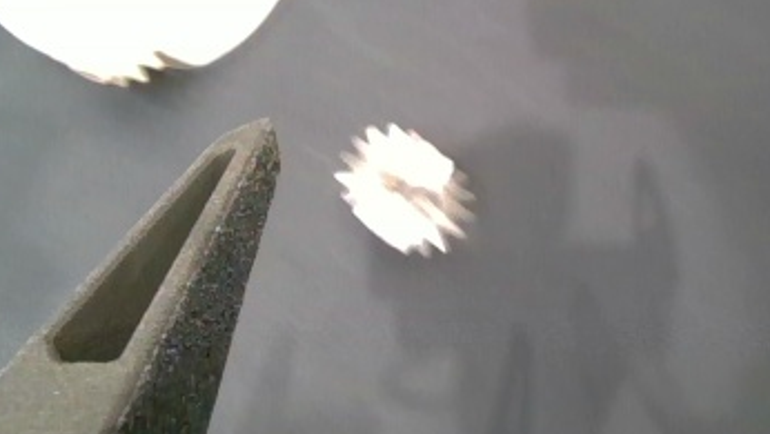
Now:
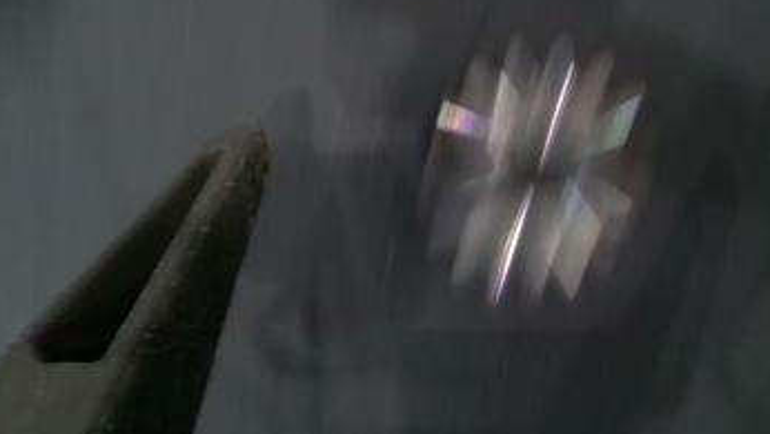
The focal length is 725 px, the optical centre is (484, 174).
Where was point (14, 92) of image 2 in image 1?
[147, 167]
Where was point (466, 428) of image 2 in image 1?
[375, 364]
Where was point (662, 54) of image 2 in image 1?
[467, 142]
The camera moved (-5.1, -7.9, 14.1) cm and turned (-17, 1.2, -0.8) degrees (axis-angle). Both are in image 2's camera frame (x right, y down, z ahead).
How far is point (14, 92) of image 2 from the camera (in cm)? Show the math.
Same point in image 1: (147, 167)
Lens distortion: small
Corrected for the turn = (147, 167) rotated by (17, -1.2, 0.8) degrees = (112, -62)
Parallax in y = -62 - 92 = -154 px
Pixels from centre = -62 - 174 = -236 px
Depth = (focal length * move down - pixels from centre * move ahead) / parallax = (725 * (-7.9) - (-236) * 14.1) / (-154) = (-5727.5 - (-3327.6)) / (-154) = -2399.9 / (-154) = 15.6 cm
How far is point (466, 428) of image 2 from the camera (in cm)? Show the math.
Same point in image 1: (375, 364)
Lens distortion: small
Corrected for the turn = (375, 364) rotated by (17, -1.2, 0.8) degrees = (362, 143)
Parallax in y = 143 - 428 = -285 px
Pixels from centre = 143 - 174 = -31 px
Depth = (focal length * move down - pixels from centre * move ahead) / parallax = (725 * (-7.9) - (-31) * 14.1) / (-285) = (-5727.5 - (-437.1)) / (-285) = -5290.4 / (-285) = 18.6 cm
